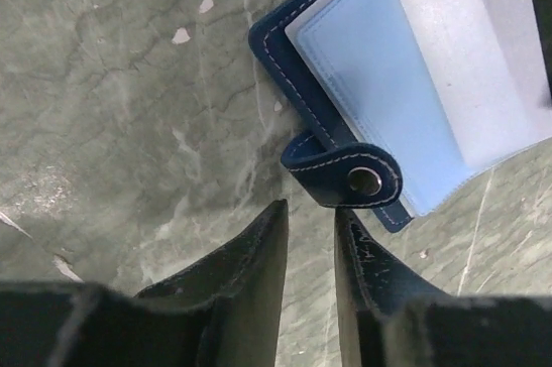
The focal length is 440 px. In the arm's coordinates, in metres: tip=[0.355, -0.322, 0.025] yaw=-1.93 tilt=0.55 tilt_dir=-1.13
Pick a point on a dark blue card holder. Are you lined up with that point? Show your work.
Dark blue card holder: at (343, 168)
Where the gripper would land: (300, 193)
Error right in the picture ≈ 0.004 m
Error up in the picture ≈ 0.025 m
Picture right, in the arm's axes = (cos(yaw), sin(yaw)) = (cos(-1.93), sin(-1.93)) = (-0.352, -0.936)
Picture up, in the arm's axes = (-sin(yaw), cos(yaw)) = (0.936, -0.352)
Move = error right * picture right + error up * picture up = 0.004 * (-0.352, -0.936) + 0.025 * (0.936, -0.352) = (0.022, -0.013) m
Target = tip + move = (0.355, -0.322) + (0.022, -0.013) = (0.377, -0.335) m
Distance to move = sqrt(0.022^2 + (-0.013)^2) = 0.026 m
Lined up (within 0.02 m)? 0.026 >= 0.02, so no
